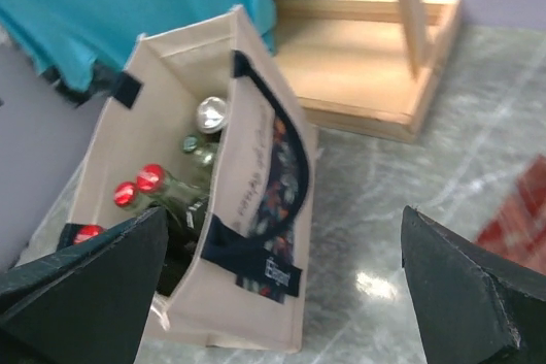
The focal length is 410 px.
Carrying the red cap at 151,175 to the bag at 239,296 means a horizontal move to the right in the frame.
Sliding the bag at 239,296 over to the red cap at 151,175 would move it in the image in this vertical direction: up.
